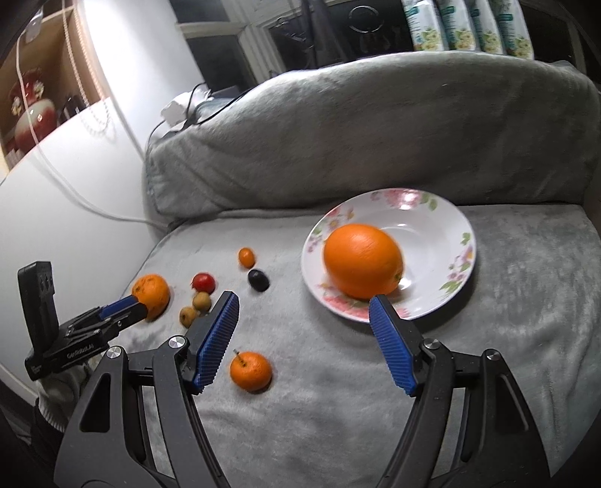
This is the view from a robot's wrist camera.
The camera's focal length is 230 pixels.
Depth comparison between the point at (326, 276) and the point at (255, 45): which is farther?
the point at (255, 45)
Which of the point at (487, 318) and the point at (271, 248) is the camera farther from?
the point at (271, 248)
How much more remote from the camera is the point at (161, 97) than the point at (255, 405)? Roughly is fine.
about 29 cm
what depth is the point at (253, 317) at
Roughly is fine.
about 24 cm
